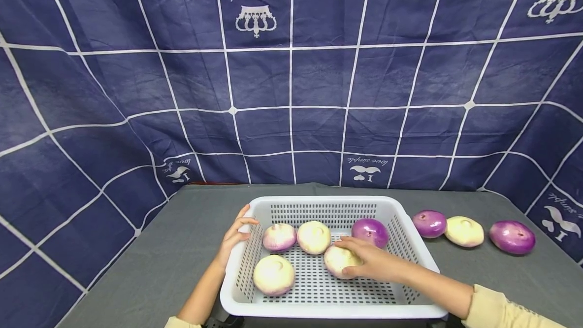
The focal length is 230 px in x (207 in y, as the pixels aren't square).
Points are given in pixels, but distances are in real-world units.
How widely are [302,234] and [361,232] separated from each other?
0.425ft

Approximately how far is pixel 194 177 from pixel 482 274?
79.9cm

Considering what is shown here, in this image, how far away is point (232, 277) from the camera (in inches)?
14.80

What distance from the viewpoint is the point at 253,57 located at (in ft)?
1.780

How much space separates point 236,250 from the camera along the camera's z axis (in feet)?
1.365

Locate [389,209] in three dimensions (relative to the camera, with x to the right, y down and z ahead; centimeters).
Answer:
(22.2, 11.5, 50.7)

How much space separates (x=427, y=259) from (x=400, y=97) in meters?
0.403

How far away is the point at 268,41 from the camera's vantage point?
517mm

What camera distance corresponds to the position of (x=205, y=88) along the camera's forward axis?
0.557 meters

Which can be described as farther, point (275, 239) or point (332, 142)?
point (332, 142)

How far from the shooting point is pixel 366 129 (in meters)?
0.607

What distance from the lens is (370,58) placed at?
500 mm

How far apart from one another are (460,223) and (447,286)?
25.9 cm

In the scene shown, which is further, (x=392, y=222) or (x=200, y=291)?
(x=392, y=222)

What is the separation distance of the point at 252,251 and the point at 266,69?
1.526 ft

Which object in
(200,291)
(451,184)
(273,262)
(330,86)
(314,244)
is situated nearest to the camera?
(200,291)

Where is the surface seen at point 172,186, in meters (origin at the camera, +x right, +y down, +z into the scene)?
(-0.373, 0.080, 0.728)

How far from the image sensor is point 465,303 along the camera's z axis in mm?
286

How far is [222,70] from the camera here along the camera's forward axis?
1.777ft

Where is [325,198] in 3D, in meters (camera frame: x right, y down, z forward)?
(0.082, 0.092, 0.537)

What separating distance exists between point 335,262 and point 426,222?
0.819ft

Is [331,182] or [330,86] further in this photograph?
[331,182]

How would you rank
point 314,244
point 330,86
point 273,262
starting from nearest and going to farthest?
1. point 273,262
2. point 314,244
3. point 330,86
